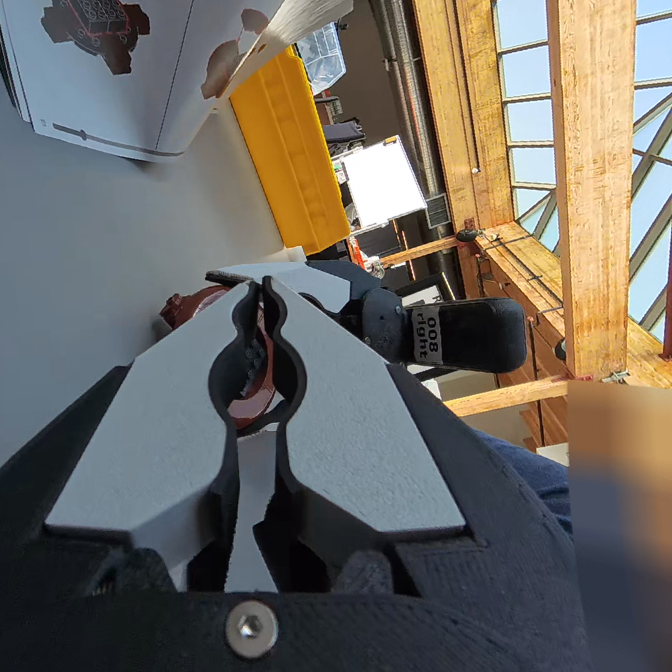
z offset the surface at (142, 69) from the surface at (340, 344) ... 4.5 inches
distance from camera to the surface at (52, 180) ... 6.5 inches
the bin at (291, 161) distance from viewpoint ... 24.2 inches
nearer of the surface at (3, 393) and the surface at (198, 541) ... the surface at (198, 541)
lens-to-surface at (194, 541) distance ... 2.8 inches
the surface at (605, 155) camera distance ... 182.5 inches
